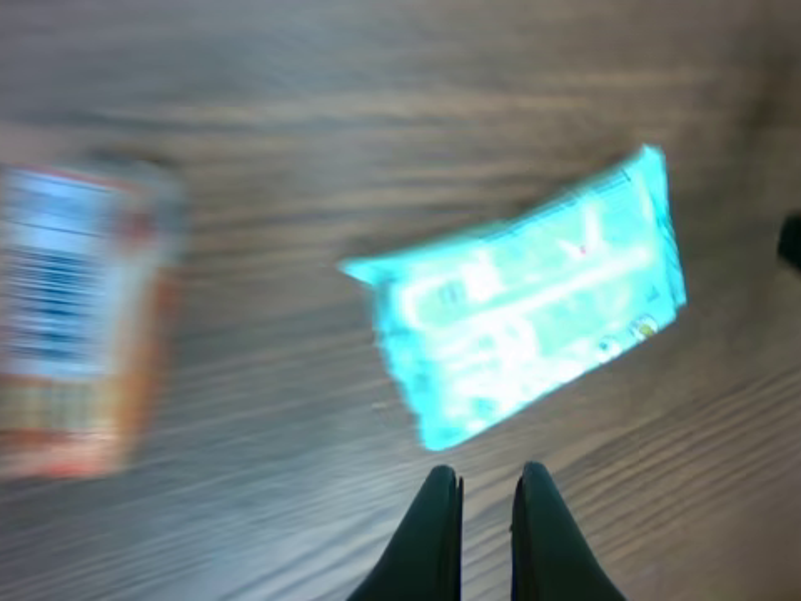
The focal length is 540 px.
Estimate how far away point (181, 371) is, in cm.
18.2
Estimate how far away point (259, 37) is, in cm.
17.0
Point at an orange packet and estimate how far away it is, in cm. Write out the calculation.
Position in the image: (90, 219)
Edges: (77, 475), (96, 157)
Size in pixels = √((96 - 77)² + (475 - 157)²) = 319 px
Real size ≈ 10.2 cm
Distance = focal length · real size / size in pixels = 540 · 10.2 / 319 = 17.3 cm
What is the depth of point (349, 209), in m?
0.19
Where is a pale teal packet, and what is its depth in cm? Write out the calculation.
Position in the image: (518, 301)
Edges: (386, 358), (676, 248)
Size in pixels = √((676 - 386)² + (358 - 248)²) = 310 px
Real size ≈ 13.0 cm
Distance = focal length · real size / size in pixels = 540 · 13.0 / 310 = 22.6 cm
